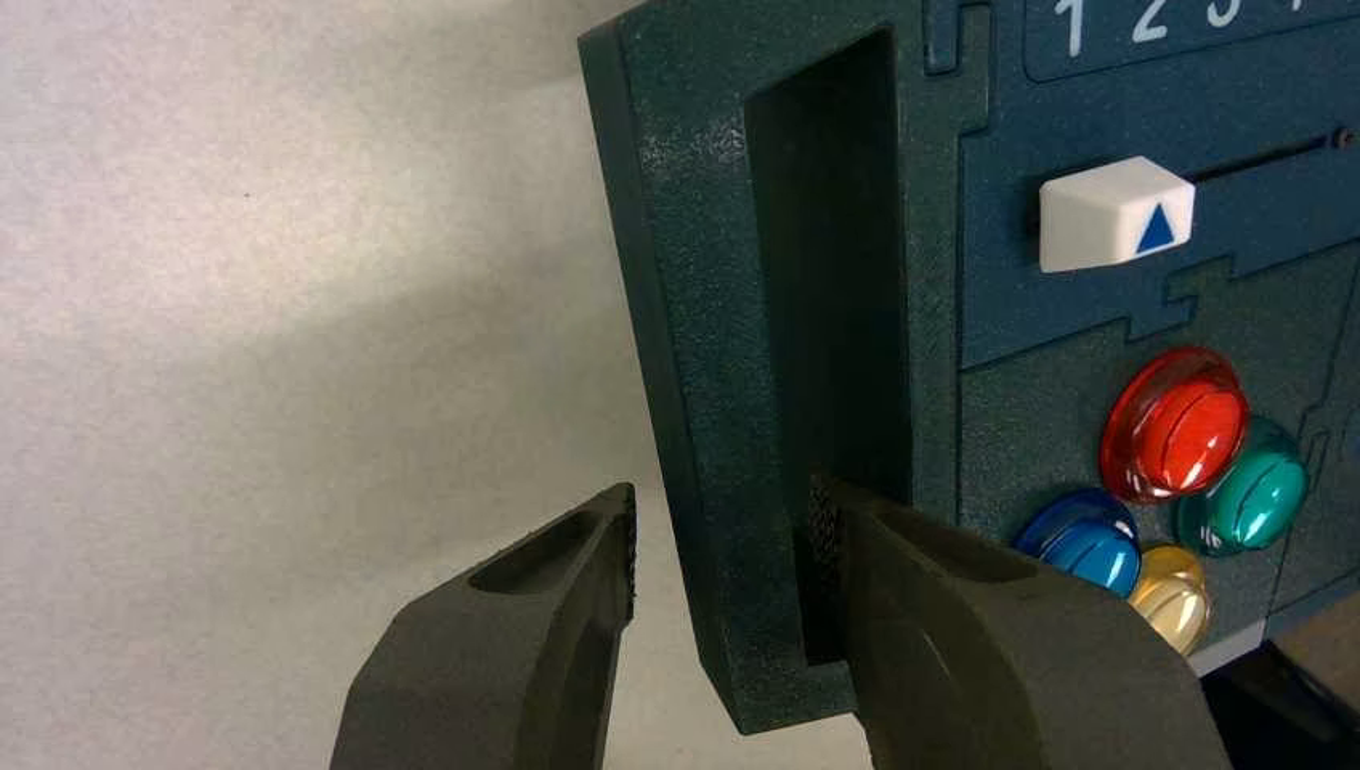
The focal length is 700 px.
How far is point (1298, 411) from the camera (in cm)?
15.2
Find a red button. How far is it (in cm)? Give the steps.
Position in the image: (1177, 416)
Edge pixels: (1140, 501), (1213, 353)
Size in pixels = √((1213 − 1140)² + (501 − 353)²) = 165 px
Physical size ≈ 3.1 cm
Distance from the camera = focal length × physical size ÷ size in pixels = 700 × 3.1 ÷ 165 = 13.2 cm
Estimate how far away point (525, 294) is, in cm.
16.8
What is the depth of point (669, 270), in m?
0.095
